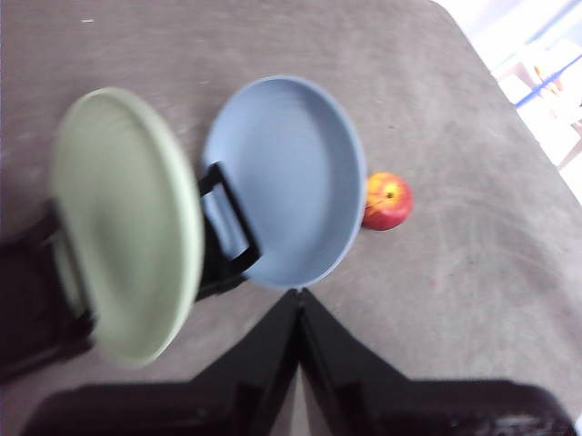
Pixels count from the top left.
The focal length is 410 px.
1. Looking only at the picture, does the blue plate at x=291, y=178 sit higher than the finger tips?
Yes.
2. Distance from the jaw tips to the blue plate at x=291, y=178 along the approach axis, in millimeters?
Along the tool axis, the blue plate at x=291, y=178 sits beyond the tool tip by 288 mm.
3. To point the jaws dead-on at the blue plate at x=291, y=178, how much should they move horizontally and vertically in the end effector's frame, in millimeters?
Aligning the claw with the blue plate at x=291, y=178 in the gripper frame takes 7 mm to the left and 34 mm down.
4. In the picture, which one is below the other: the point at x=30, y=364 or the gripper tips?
In the picture, the point at x=30, y=364 is below the gripper tips.
